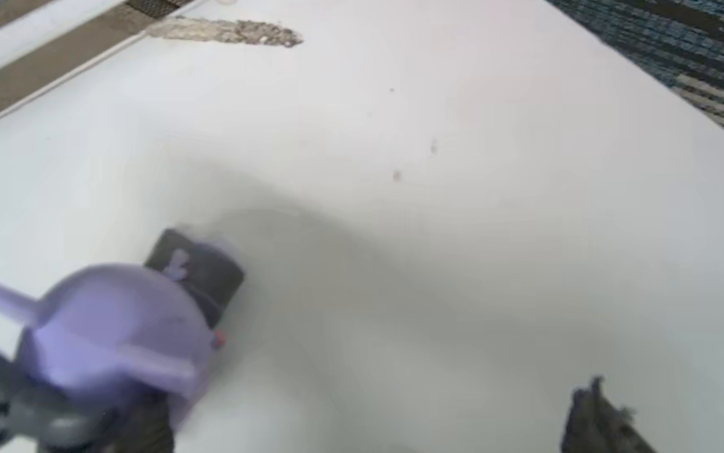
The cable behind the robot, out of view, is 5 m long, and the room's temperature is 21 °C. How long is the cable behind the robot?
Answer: The cable behind the robot is 5 m long.
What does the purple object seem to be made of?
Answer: Probably plastic
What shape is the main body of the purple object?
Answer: Rounded, like a ball or dome
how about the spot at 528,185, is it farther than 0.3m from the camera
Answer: nope
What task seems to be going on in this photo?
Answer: A gripper seems to be moving over a white surface, perhaps to handle the purple object on it.
